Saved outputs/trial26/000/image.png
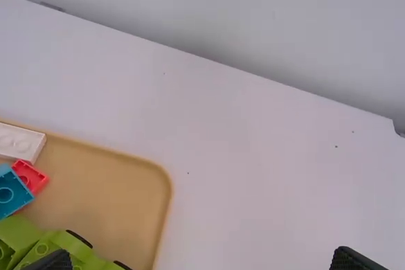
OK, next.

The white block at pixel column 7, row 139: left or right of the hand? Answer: Left
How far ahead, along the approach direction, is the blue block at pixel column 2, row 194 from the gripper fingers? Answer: 11.2 cm
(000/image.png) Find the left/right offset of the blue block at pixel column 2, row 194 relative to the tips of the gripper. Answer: Left by 15.9 cm
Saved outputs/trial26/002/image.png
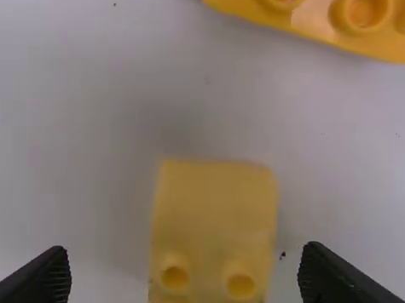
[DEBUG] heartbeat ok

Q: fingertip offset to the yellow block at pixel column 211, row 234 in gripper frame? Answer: Right by 0.7 cm / up by 1.5 cm / back by 0.5 cm
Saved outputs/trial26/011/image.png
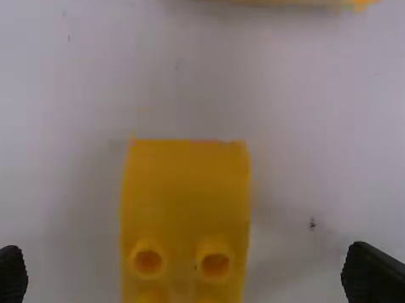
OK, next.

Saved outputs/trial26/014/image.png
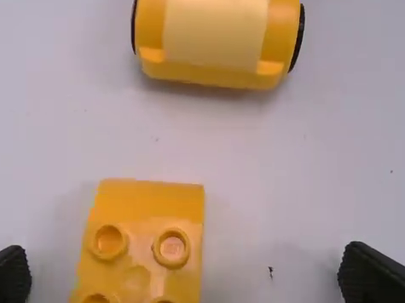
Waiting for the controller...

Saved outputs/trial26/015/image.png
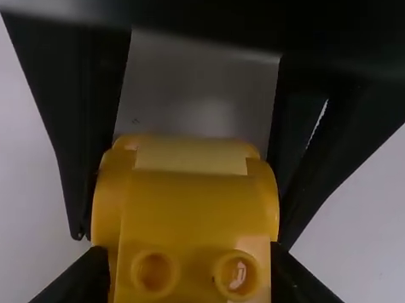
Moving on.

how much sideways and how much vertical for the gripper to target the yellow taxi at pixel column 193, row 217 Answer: Right by 0.2 cm / up by 2.2 cm
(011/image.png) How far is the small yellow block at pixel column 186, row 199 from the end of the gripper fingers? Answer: 2.7 cm
